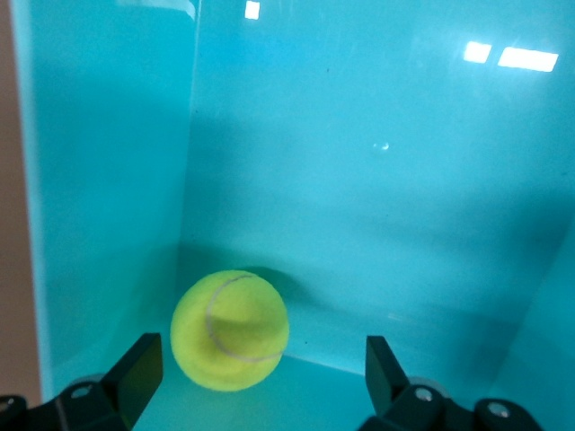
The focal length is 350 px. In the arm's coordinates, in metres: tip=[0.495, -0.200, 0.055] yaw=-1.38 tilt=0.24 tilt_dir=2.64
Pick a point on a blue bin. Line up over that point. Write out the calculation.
Blue bin: pixel (359, 180)
Going straight down, the gripper lands at: (273, 322)
Offset right in the picture ≈ 0.043 m
Offset up in the picture ≈ 0.067 m
Picture right, in the arm's axes = (cos(yaw), sin(yaw)) = (cos(-1.38), sin(-1.38)) = (0.190, -0.982)
Picture up, in the arm's axes = (-sin(yaw), cos(yaw)) = (0.982, 0.190)
Move = offset right × picture right + offset up × picture up = 0.043 × (0.190, -0.982) + 0.067 × (0.982, 0.190) = (0.074, -0.029) m
New position = tip + move = (0.495, -0.200) + (0.074, -0.029) = (0.569, -0.229) m
Distance to move = √(0.074² + (-0.029)²) = 0.079 m
Lined up already (within 0.02 m)? 0.079 ≥ 0.02, so no
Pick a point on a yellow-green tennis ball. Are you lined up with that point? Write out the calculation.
Yellow-green tennis ball: pixel (231, 329)
Going straight down, the gripper lands at: (273, 322)
Offset right in the picture ≈ -0.019 m
Offset up in the picture ≈ 0.001 m
Picture right, in the arm's axes = (cos(yaw), sin(yaw)) = (cos(-1.38), sin(-1.38)) = (0.190, -0.982)
Picture up, in the arm's axes = (-sin(yaw), cos(yaw)) = (0.982, 0.190)
Move = offset right × picture right + offset up × picture up = -0.019 × (0.190, -0.982) + 0.001 × (0.982, 0.190) = (-0.003, 0.019) m
New position = tip + move = (0.495, -0.200) + (-0.003, 0.019) = (0.492, -0.181) m
Distance to move = √((-0.003)² + 0.019²) = 0.019 m
Lined up (within 0.02 m)? 0.019 < 0.02, so yes
